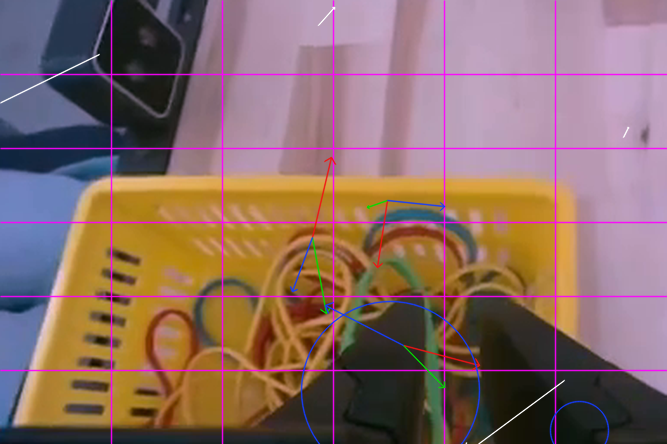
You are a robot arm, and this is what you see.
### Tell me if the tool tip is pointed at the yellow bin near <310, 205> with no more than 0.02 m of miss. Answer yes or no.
No.

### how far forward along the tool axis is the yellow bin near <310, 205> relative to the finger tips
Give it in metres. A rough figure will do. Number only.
0.06

